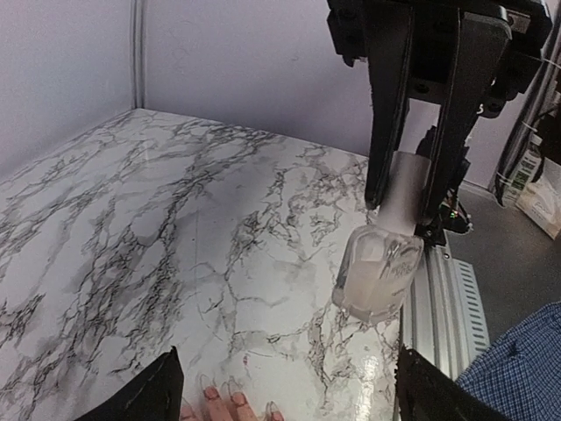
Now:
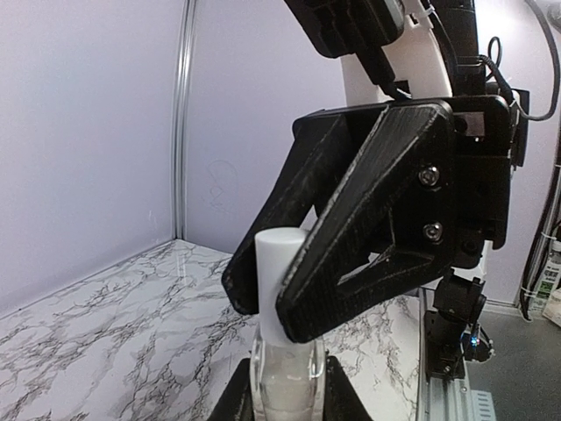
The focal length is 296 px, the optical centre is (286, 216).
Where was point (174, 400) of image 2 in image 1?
[138, 263]
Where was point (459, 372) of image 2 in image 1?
[440, 239]
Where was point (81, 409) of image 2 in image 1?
[37, 290]
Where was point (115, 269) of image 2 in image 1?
[71, 143]
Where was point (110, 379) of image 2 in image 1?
[67, 251]
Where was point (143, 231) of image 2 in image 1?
[100, 102]
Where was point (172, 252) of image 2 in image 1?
[131, 120]
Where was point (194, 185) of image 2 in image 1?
[155, 50]
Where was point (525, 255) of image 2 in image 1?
[503, 141]
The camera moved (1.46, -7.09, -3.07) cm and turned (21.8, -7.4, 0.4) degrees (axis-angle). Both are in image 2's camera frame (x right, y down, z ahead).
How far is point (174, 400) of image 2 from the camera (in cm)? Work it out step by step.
In image 1: (138, 263)
Lens distortion: too large to triangulate
Depth ~ 32.2 cm
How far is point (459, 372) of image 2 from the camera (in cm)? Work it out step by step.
In image 1: (440, 239)
Lens distortion: too large to triangulate
Depth ~ 38.2 cm
